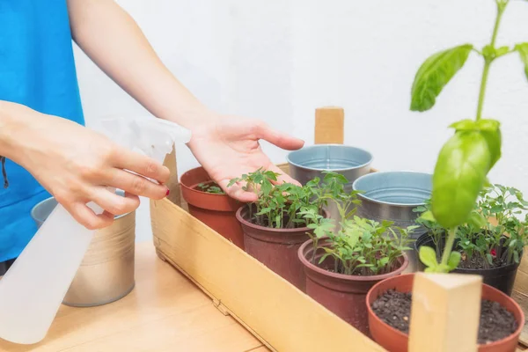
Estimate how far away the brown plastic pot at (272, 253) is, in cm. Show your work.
Opposite edges: (242, 206), (304, 290)
True size ≈ 15.5 cm
Size in pixels = √((304 − 242)² + (290 − 206)²) = 104 px
Focal length ≈ 520 px
Distance = focal length × true size ÷ size in pixels = 520 × 15.5 ÷ 104 = 77.5 cm
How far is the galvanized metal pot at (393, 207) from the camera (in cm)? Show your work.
Opposite edges: (406, 171), (407, 272)
True size ≈ 17.0 cm
Size in pixels = √((407 − 406)² + (272 − 171)²) = 101 px
Distance = focal length × true size ÷ size in pixels = 520 × 17.0 ÷ 101 = 87.5 cm
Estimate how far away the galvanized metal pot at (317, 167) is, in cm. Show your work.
Opposite edges: (288, 169), (371, 169)
True size ≈ 16.6 cm
Size in pixels = 371 − 288 = 83 px
Distance = focal length × true size ÷ size in pixels = 520 × 16.6 ÷ 83 = 104.0 cm
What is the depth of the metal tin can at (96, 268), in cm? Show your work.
Opposite edges: (33, 207), (132, 289)
True size ≈ 19.8 cm
Size in pixels = √((132 − 33)² + (289 − 207)²) = 129 px
Distance = focal length × true size ÷ size in pixels = 520 × 19.8 ÷ 129 = 79.8 cm
